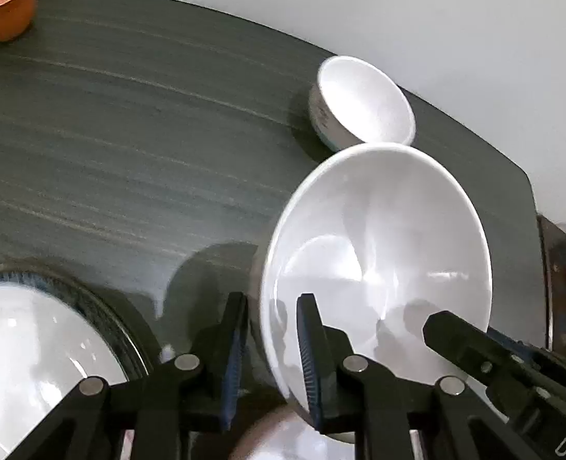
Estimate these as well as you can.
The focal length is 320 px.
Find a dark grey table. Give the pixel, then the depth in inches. (97, 144), 8.8 inches
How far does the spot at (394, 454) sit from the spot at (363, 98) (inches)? 13.8
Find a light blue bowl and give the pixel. light blue bowl not found
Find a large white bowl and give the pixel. (376, 258)
